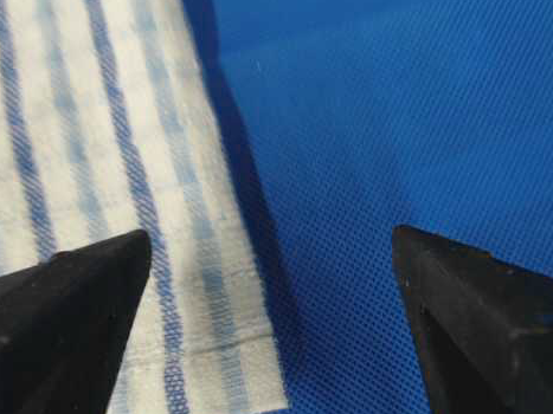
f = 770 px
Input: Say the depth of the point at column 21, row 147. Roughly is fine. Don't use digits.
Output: Eight inches.
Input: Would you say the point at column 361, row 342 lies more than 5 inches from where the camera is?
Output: Yes.
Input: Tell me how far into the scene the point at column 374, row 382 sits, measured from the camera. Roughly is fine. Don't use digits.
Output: Seven inches.
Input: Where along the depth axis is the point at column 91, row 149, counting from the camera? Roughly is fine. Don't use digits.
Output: Eight inches.
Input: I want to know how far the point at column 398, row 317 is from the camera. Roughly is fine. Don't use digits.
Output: Seven inches.
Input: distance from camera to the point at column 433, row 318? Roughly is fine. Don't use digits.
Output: Six inches.
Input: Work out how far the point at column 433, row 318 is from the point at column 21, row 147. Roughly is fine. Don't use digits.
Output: Four inches.
